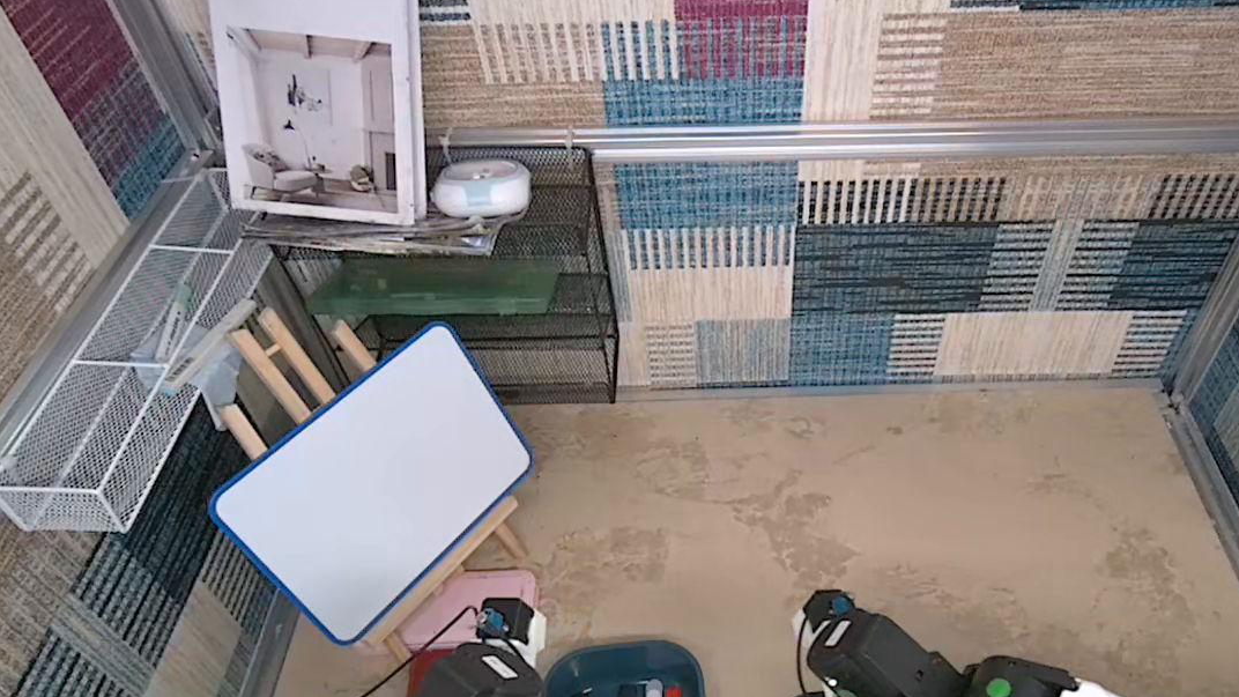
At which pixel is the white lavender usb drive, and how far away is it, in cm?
(653, 696), 93.9 cm
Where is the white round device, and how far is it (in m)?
(474, 186), 0.902 m
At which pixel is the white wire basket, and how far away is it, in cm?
(81, 466), 70.9 cm
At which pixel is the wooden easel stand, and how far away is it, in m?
(304, 380), 0.838 m
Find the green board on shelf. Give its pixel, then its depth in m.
(360, 284), 1.012 m
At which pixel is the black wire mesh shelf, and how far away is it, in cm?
(536, 320), 117.1 cm
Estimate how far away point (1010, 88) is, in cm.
94.3
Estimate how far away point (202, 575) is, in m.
0.95
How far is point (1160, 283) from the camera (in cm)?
114.7
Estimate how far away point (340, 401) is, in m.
0.85
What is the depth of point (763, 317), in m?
1.19
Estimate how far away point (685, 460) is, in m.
1.16
